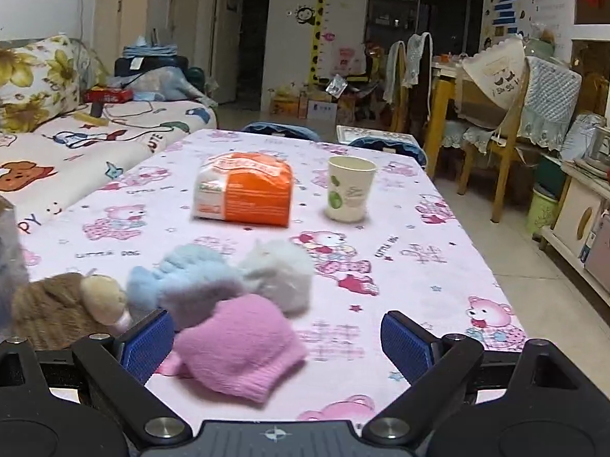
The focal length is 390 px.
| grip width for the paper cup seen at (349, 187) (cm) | 5.5 |
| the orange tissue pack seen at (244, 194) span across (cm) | 11.5 |
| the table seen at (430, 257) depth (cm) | 42.2 |
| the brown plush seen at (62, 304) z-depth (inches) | 8.3 |
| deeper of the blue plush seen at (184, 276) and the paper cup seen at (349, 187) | paper cup |
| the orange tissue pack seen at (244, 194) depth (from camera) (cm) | 44.0 |
